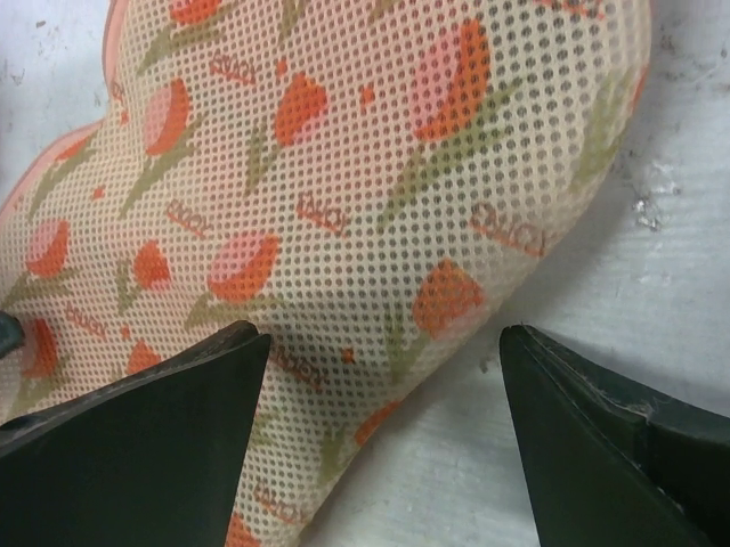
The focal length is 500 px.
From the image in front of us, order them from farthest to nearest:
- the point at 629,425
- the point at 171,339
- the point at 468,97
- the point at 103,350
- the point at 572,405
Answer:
the point at 103,350
the point at 171,339
the point at 468,97
the point at 572,405
the point at 629,425

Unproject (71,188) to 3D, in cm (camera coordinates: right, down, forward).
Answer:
(-11.8, -3.4, 20.4)

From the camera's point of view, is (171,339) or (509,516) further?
(171,339)

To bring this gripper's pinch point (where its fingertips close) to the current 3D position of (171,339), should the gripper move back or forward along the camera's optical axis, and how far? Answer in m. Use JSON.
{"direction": "forward", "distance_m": 0.036}

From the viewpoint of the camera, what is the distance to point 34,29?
1.070 feet

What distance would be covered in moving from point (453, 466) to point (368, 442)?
0.03 m

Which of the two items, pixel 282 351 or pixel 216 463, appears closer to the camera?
pixel 216 463

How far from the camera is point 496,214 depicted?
117 millimetres

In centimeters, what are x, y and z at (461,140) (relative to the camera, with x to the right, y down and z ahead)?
(2.4, -3.3, 12.0)

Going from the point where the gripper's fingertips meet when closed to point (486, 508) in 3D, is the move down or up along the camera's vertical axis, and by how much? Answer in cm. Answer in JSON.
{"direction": "down", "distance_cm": 5.6}

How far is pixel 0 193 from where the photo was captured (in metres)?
0.35

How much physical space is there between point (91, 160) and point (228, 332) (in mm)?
117

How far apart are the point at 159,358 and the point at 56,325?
0.06 m

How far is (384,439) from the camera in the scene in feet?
0.57

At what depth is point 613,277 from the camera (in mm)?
133

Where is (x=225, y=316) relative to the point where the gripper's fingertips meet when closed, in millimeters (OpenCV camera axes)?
(-50, -4, 12)

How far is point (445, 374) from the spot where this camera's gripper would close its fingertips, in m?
0.03

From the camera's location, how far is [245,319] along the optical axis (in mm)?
157

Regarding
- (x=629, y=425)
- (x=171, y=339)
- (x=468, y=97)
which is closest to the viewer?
(x=629, y=425)

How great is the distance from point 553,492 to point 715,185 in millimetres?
87

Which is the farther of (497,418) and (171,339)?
(171,339)

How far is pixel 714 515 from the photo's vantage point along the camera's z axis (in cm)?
5.5

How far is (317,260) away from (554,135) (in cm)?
7.2

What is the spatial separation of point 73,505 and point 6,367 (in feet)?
0.67

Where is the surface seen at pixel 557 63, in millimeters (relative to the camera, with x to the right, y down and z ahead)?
(43, -47, 107)

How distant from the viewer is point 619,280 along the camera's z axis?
13.2 cm

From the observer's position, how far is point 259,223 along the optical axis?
0.16 metres
